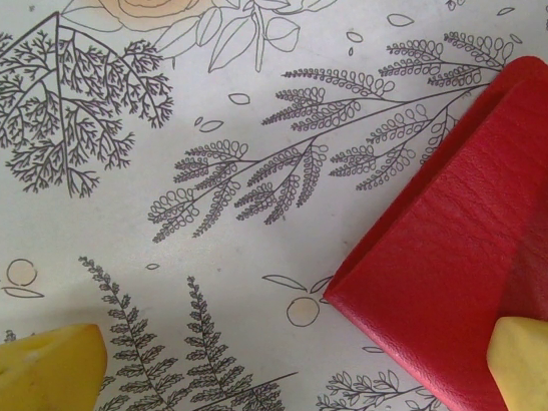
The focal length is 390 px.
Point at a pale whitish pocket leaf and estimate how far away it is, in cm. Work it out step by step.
Location: (237, 35)
Edges: (209, 64), (252, 21)
Span in pixels = √((252 − 209)² + (64 − 21)²) = 61 px
Physical span ≈ 1.6 cm
Distance = focal length × physical span ÷ span in pixels = 390 × 1.6 ÷ 61 = 10.2 cm
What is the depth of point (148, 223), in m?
0.101
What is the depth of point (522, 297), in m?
0.091
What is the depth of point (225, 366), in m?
0.102
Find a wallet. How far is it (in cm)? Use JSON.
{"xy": [495, 232], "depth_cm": 9.0}
